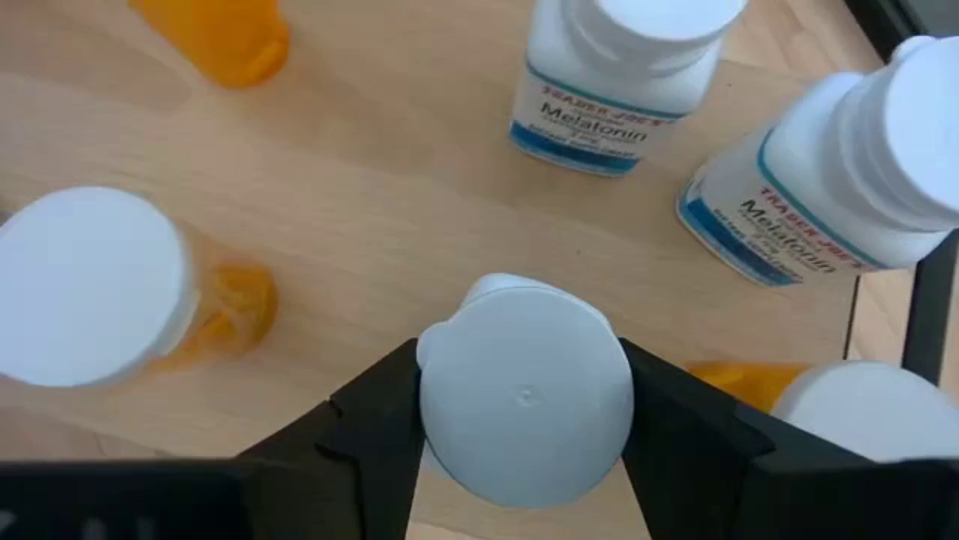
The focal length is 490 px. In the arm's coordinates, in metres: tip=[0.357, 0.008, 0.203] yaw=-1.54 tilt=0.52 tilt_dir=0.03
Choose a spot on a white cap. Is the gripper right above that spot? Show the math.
White cap: at (98, 302)
Going straight down, the gripper lands at: (522, 354)
Gap right in the image ≈ -0.093 m
Gap up in the image ≈ 0.011 m
Image right, in the arm's axes = (cos(yaw), sin(yaw)) = (cos(-1.54), sin(-1.54)) = (0.031, -1.000)
Image up, in the arm's axes = (-sin(yaw), cos(yaw)) = (1.000, 0.031)
Move = gap right × image right + gap up × image up = -0.093 × (0.031, -1.000) + 0.011 × (1.000, 0.031) = (0.008, 0.093) m
Target = tip + move = (0.357, 0.008) + (0.008, 0.093) = (0.365, 0.101) m
Distance to move = √(0.008² + 0.093²) = 0.093 m
Lined up (within 0.02 m)? 0.093 ≥ 0.02, so no
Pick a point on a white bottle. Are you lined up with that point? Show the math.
White bottle: at (621, 53)
Going straight down, the gripper lands at: (522, 354)
Gap right in the image ≈ 0.022 m
Gap up in the image ≈ 0.066 m
Image right, in the arm's axes = (cos(yaw), sin(yaw)) = (cos(-1.54), sin(-1.54)) = (0.031, -1.000)
Image up, in the arm's axes = (-sin(yaw), cos(yaw)) = (1.000, 0.031)
Move = gap right × image right + gap up × image up = 0.022 × (0.031, -1.000) + 0.066 × (1.000, 0.031) = (0.067, -0.020) m
Target = tip + move = (0.357, 0.008) + (0.067, -0.020) = (0.424, -0.012) m
Distance to move = √(0.067² + (-0.020)²) = 0.070 m
Lined up (within 0.02 m)? 0.070 ≥ 0.02, so no
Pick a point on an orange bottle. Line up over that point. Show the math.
Orange bottle: at (228, 35)
Going straight down, the gripper lands at: (522, 354)
Gap right in the image ≈ -0.090 m
Gap up in the image ≈ 0.101 m
Image right, in the arm's axes = (cos(yaw), sin(yaw)) = (cos(-1.54), sin(-1.54)) = (0.031, -1.000)
Image up, in the arm's axes = (-sin(yaw), cos(yaw)) = (1.000, 0.031)
Move = gap right × image right + gap up × image up = -0.090 × (0.031, -1.000) + 0.101 × (1.000, 0.031) = (0.098, 0.093) m
Target = tip + move = (0.357, 0.008) + (0.098, 0.093) = (0.455, 0.101) m
Distance to move = √(0.098² + 0.093²) = 0.135 m
Lined up already (within 0.02 m)? 0.135 ≥ 0.02, so no
